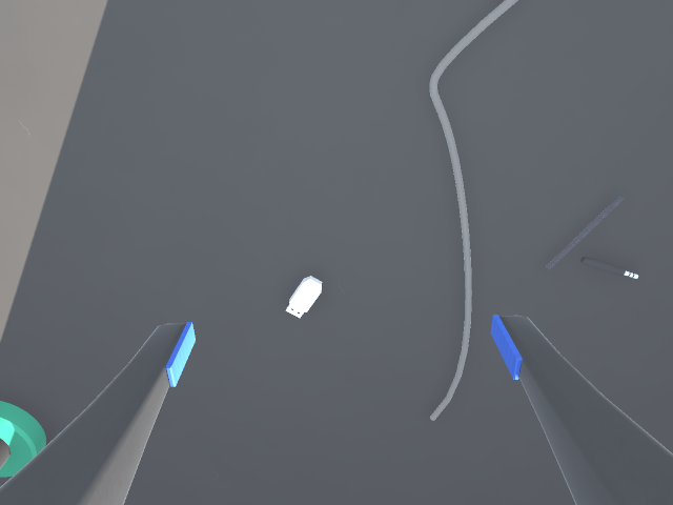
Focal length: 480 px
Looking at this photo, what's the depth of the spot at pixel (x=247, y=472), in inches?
20.0 inches.
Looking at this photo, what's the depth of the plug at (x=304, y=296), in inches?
15.6 inches.
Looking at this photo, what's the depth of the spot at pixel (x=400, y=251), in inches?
15.2 inches.
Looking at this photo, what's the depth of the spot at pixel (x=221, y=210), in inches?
14.7 inches.
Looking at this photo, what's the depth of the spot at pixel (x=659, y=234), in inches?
14.7 inches.
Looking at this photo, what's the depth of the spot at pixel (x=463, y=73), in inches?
12.7 inches.
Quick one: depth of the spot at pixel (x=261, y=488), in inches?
20.5 inches.
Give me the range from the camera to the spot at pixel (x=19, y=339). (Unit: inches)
17.1 inches.
